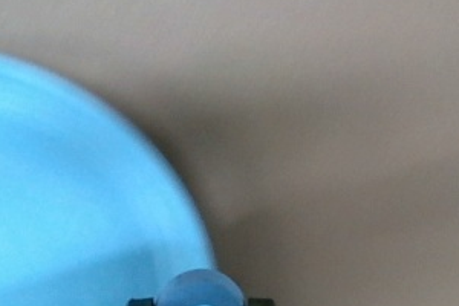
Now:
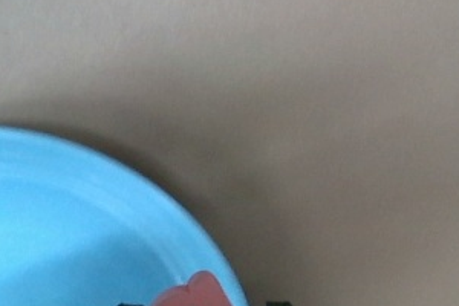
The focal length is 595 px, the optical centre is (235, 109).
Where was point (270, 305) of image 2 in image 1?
on the gripper
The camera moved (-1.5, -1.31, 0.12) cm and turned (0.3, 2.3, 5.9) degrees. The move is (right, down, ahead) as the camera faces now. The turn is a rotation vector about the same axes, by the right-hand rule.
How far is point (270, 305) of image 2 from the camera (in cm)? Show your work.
Same point in image 1: it moves with the camera, so can't triangulate
Estimated depth ≈ 15.4 cm
